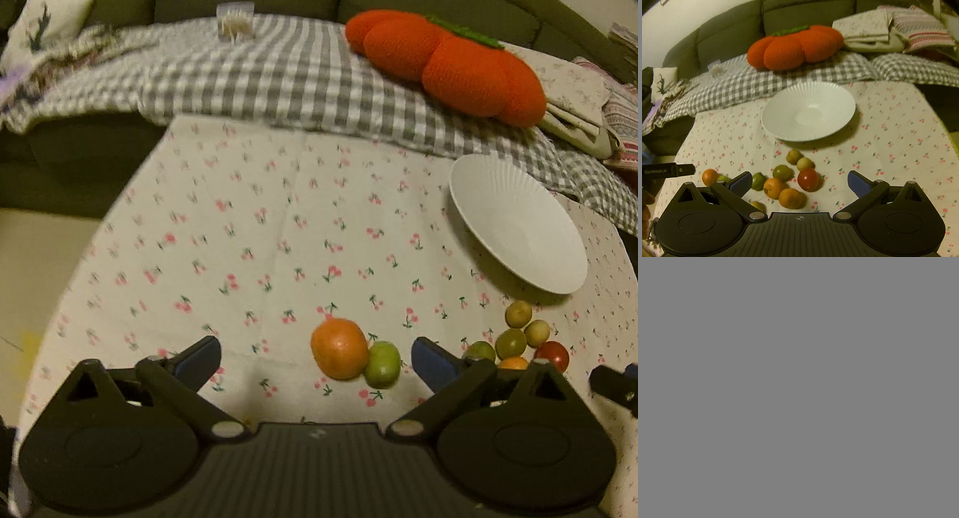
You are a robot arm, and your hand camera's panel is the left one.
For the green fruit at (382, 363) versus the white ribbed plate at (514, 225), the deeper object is the white ribbed plate.
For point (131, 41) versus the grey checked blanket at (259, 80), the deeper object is point (131, 41).
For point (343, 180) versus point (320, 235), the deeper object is point (343, 180).
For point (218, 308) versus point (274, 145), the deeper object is point (274, 145).
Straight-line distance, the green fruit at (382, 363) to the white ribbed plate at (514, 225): 28 cm.
